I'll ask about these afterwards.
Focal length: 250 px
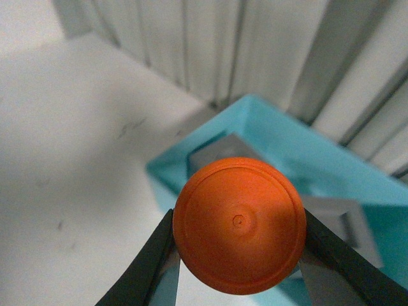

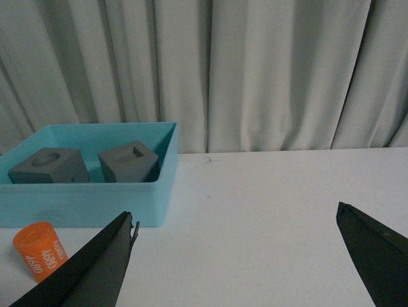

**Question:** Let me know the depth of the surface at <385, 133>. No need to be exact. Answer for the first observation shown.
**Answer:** 337 mm

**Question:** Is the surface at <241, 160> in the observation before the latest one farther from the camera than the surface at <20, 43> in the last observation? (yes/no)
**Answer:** No

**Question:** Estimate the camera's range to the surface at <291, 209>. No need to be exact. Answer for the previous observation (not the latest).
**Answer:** 87 mm

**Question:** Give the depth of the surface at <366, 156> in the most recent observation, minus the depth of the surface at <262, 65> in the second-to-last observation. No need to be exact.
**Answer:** 234 mm

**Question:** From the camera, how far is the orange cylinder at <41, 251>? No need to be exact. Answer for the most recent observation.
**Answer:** 332 mm

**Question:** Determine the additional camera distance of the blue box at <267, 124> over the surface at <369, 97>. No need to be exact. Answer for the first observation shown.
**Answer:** 113 mm

